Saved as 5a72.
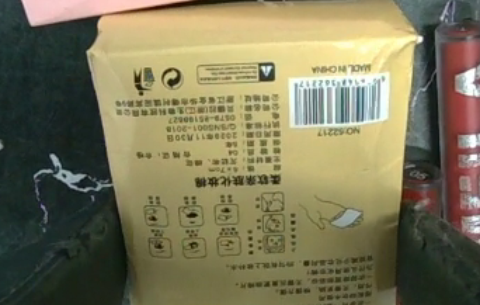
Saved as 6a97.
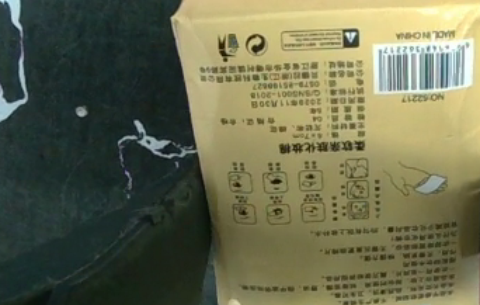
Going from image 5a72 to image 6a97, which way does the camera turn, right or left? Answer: left
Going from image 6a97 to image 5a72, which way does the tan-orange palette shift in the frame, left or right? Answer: left
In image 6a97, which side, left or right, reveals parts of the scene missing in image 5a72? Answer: left
